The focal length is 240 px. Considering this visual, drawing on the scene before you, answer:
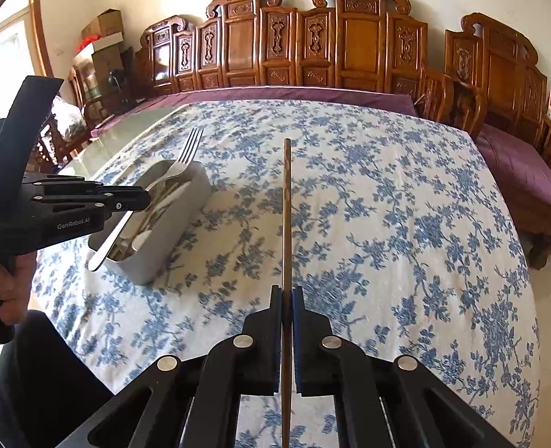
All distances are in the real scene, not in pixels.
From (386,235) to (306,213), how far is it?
0.12 meters

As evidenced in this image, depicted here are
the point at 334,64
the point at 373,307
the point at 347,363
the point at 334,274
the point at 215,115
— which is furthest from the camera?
the point at 334,64

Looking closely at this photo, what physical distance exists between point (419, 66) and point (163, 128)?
120.8 cm

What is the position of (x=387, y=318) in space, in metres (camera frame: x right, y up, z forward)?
(0.118, -0.099, 0.223)

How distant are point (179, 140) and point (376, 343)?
61.0 cm

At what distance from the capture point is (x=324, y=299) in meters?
0.25

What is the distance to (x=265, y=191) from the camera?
1.261 ft

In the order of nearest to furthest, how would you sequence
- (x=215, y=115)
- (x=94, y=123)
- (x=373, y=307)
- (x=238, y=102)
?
(x=373, y=307)
(x=215, y=115)
(x=238, y=102)
(x=94, y=123)

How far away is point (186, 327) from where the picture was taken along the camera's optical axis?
0.24 m

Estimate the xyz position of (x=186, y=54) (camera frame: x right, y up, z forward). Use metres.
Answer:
(-0.639, 1.199, 1.326)

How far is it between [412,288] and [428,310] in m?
0.03

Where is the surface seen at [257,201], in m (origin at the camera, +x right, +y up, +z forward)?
(-0.028, 0.035, 0.372)

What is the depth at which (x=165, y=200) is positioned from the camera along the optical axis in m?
0.38

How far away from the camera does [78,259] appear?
32.8 cm

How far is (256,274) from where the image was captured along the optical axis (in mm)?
282

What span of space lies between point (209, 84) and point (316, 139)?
4.249 feet

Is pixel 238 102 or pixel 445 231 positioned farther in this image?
pixel 238 102

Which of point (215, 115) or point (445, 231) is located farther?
point (215, 115)

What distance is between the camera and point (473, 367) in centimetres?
16.0

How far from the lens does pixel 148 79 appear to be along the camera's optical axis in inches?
60.35

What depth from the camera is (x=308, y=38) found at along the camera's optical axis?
40.83 inches

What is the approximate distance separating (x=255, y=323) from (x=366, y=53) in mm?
1362

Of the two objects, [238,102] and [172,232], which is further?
[238,102]
